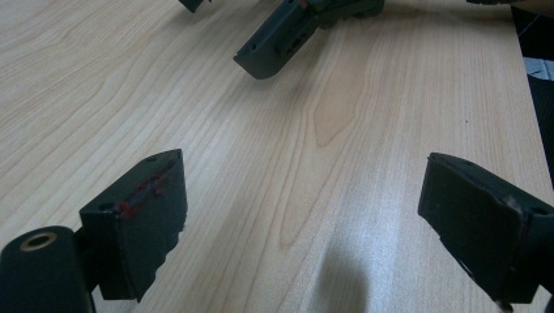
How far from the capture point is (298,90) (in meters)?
0.178

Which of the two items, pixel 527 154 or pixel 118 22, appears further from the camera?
pixel 118 22

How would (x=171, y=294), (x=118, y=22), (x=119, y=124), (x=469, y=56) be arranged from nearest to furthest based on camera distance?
(x=171, y=294)
(x=119, y=124)
(x=118, y=22)
(x=469, y=56)

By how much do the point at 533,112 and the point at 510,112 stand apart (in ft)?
0.058

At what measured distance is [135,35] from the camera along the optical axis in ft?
0.631

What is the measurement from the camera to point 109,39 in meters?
0.188

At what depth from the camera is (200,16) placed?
0.702ft

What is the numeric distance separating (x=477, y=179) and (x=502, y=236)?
0.015 m

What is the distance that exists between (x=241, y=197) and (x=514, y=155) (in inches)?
6.34

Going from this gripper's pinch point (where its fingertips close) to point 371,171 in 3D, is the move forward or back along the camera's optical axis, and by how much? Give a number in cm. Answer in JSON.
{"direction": "forward", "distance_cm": 3.5}

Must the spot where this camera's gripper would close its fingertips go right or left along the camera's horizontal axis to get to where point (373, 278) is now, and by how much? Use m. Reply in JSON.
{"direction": "right", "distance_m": 0.030}

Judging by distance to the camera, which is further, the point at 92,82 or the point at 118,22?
the point at 118,22

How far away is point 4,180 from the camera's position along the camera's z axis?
0.125 meters

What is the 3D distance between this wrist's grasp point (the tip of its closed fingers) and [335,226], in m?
0.033

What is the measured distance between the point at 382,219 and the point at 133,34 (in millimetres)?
196

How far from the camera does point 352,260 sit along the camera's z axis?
0.121 m

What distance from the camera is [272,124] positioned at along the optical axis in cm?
16.0

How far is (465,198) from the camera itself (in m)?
0.077

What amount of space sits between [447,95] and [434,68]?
2.9 cm

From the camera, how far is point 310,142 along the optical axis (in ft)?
0.509

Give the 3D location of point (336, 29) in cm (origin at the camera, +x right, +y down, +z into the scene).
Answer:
(4.7, -10.1, 22.3)

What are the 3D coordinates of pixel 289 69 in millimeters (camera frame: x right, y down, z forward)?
(8, -58, 188)

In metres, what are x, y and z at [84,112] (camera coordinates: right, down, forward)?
(-0.103, -0.024, 0.151)

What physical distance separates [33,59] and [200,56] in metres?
0.098

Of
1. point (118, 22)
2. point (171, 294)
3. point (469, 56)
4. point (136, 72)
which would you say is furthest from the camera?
point (469, 56)

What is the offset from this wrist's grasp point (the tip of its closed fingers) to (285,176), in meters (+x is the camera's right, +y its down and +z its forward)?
(-0.005, 0.002, 0.028)

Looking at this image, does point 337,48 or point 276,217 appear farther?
point 337,48
